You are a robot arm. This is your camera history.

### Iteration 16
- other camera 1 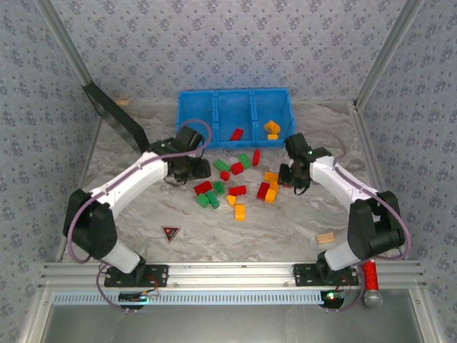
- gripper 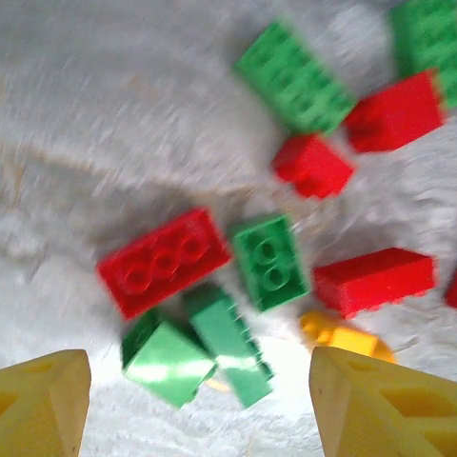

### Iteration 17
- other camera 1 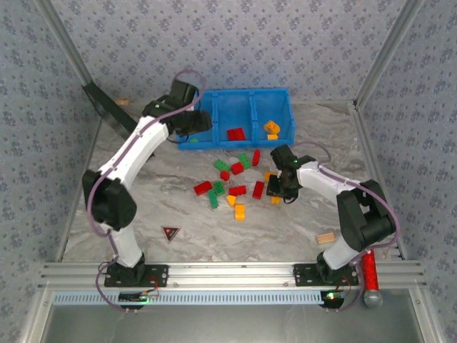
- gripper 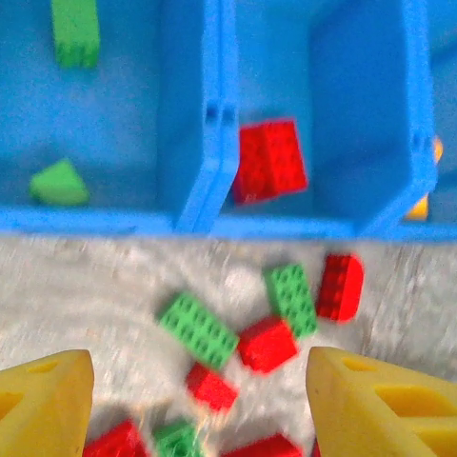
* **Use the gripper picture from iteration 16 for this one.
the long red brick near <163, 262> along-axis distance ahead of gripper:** 0.099 meters
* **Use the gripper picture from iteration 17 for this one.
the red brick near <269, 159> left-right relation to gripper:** right
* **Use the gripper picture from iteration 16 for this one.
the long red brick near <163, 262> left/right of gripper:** left
